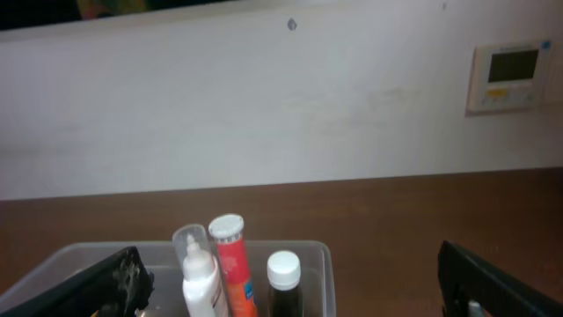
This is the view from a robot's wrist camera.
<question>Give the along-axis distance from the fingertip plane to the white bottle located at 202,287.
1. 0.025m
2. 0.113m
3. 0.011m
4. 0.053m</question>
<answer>2</answer>
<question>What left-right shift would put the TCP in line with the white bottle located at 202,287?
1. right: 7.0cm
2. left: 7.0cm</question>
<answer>2</answer>
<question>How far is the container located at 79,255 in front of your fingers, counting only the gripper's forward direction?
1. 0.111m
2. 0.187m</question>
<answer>2</answer>
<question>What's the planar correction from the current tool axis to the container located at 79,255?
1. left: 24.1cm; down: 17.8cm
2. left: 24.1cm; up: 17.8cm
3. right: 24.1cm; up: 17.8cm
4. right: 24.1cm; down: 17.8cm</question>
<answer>1</answer>
